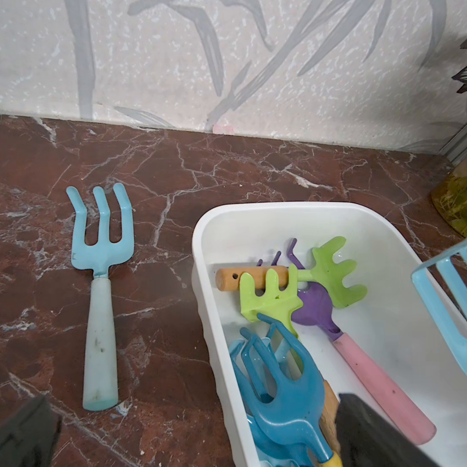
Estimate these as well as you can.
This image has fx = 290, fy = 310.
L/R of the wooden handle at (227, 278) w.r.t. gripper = right
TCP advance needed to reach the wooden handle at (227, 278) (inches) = 7.0
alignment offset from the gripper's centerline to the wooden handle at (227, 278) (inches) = right 1.3 / down 2.6
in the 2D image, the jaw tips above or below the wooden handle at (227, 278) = below
